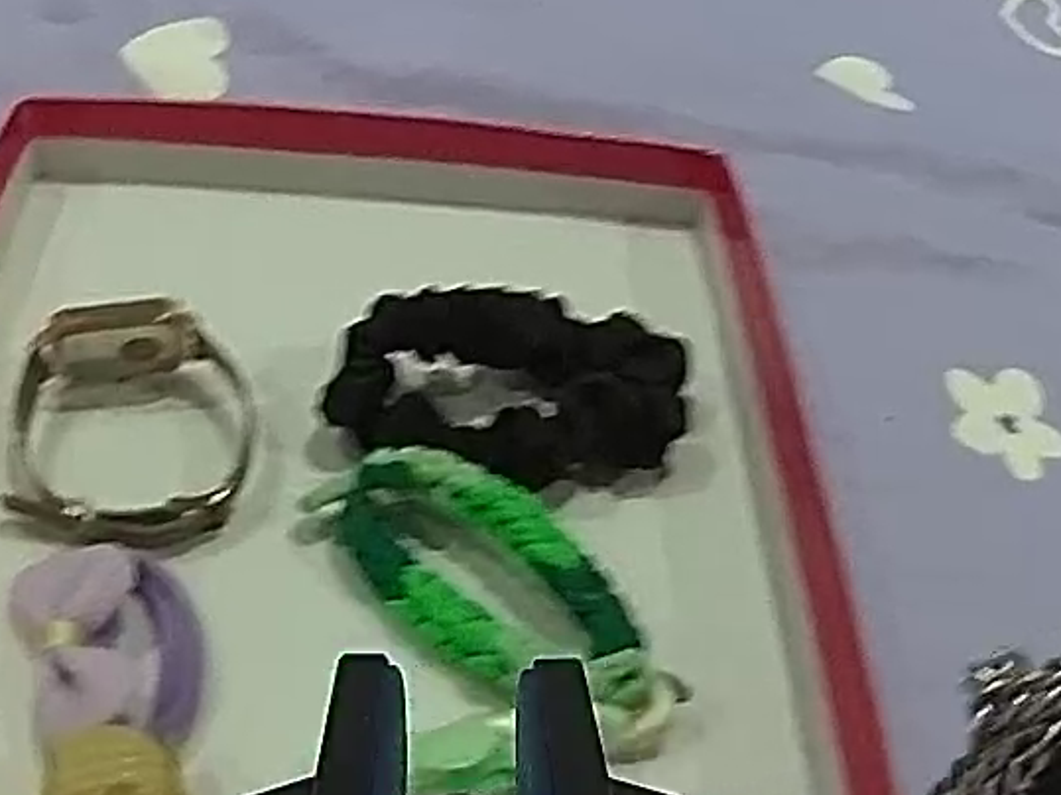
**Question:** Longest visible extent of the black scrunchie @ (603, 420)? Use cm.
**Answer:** 8.3 cm

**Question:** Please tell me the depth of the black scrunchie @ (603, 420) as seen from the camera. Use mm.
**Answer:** 283 mm

